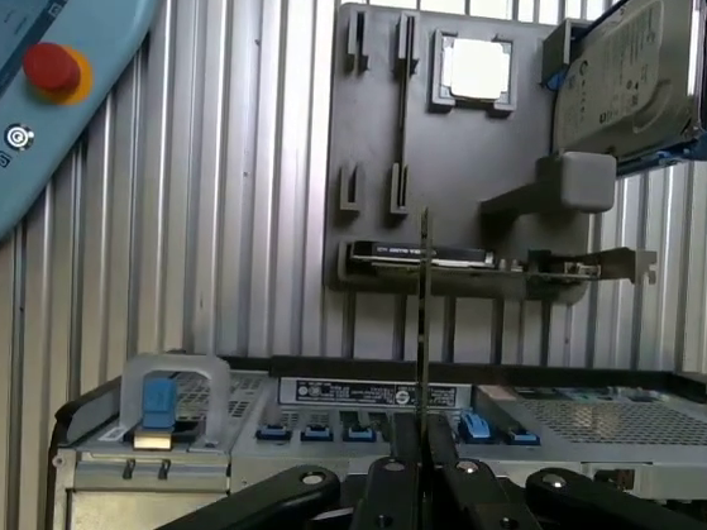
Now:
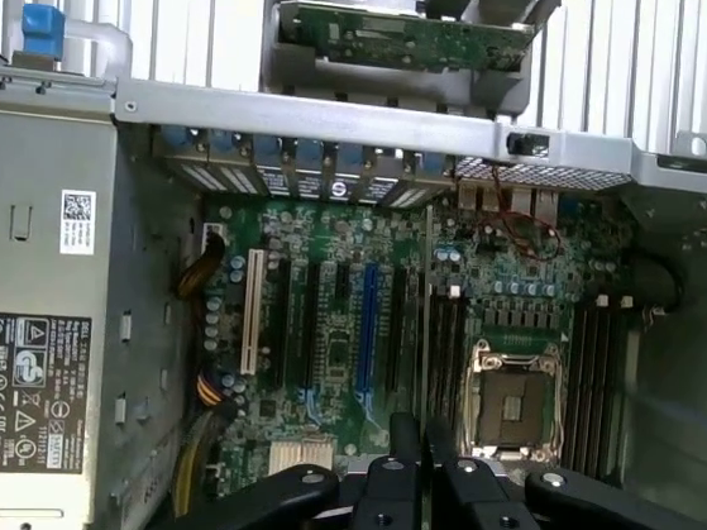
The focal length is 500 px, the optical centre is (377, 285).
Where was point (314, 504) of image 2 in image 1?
on the gripper
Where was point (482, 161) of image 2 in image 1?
hidden
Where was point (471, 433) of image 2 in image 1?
out of view
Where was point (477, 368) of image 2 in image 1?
out of view
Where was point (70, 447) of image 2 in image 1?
out of view
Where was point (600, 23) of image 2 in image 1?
[652, 204]
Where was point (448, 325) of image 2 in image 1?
hidden
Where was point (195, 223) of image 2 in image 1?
hidden
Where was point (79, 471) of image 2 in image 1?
out of view
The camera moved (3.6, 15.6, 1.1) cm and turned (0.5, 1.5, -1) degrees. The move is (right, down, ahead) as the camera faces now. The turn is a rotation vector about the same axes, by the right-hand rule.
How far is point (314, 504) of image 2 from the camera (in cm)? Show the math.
In image 1: it moves with the camera, so can't triangulate
Depth ~ 9.6 cm
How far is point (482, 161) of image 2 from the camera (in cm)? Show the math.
In image 1: hidden, so can't triangulate
Depth ~ 23.0 cm
